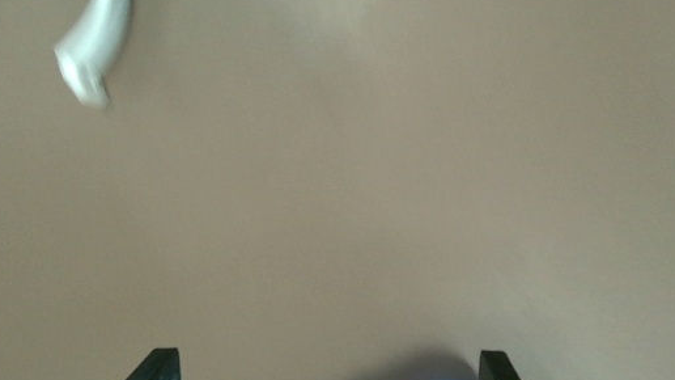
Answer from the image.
Q1. Can you tell me how I should move the hand, sideways, vertically and forward or back, to get to the white curved bracket?
A1. 17.4 centimetres left, then 13.8 centimetres up, then 18.8 centimetres forward

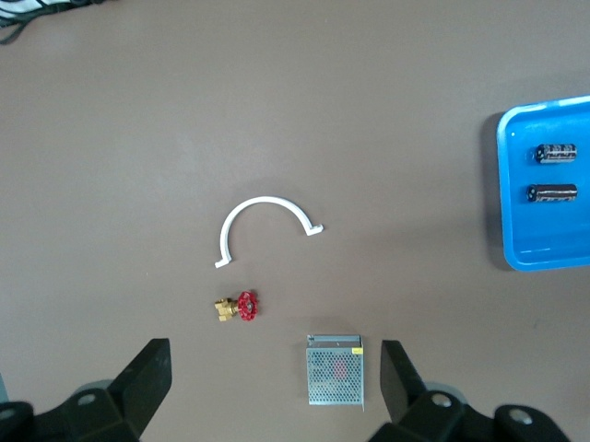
Q2. Can you tell me how I should move the hand, sideways, vertically and forward or back, to get to the white curved bracket?
A2. 3.0 centimetres right, then 1.5 centimetres up, then 44.4 centimetres forward

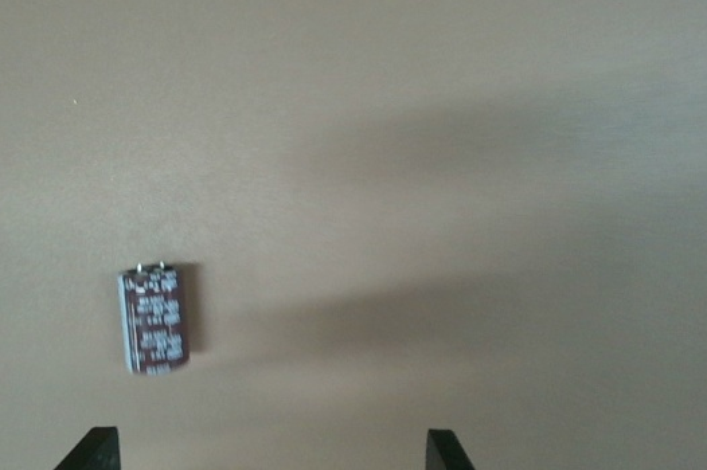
Q3. Can you tell me how I should move the hand, sideways, vertically and forward or back, to get to the brown electrolytic capacitor?
A3. 6.0 centimetres left, then 4.3 centimetres up, then 7.4 centimetres forward

